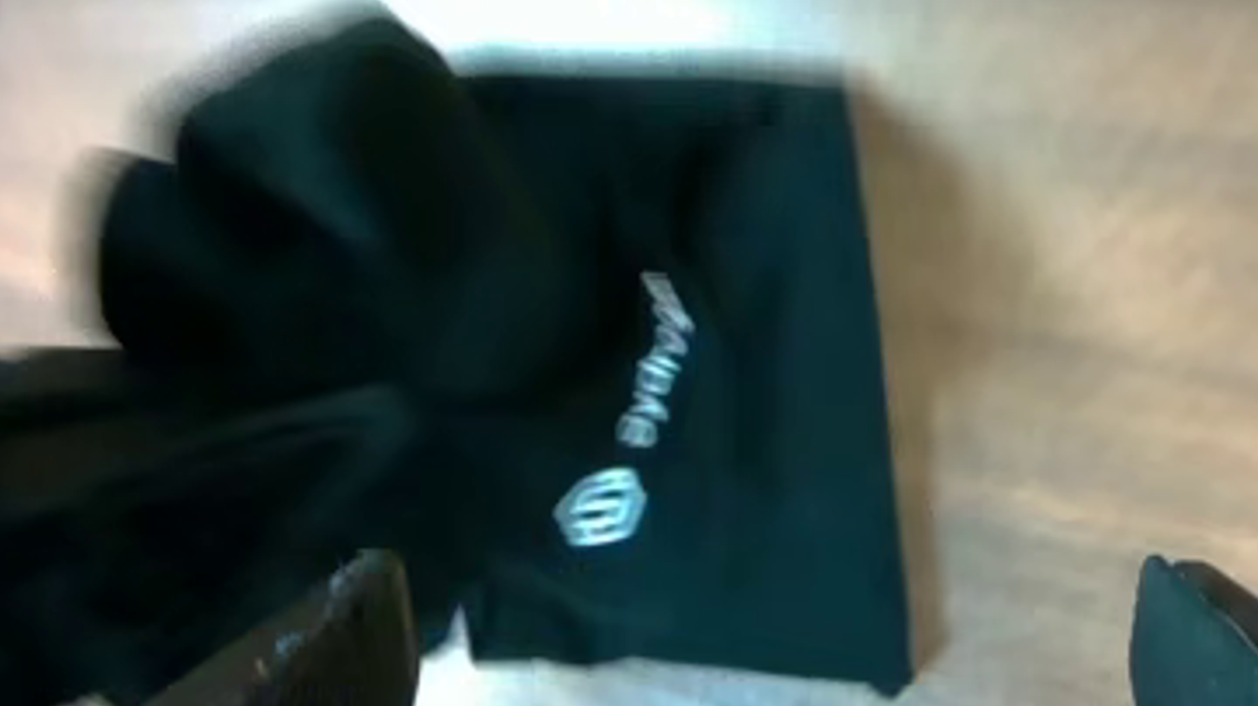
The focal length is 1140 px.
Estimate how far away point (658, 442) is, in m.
0.343
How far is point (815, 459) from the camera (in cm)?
33.7
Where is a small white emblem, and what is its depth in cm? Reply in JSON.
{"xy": [599, 508], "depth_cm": 34.3}
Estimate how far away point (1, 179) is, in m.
0.509
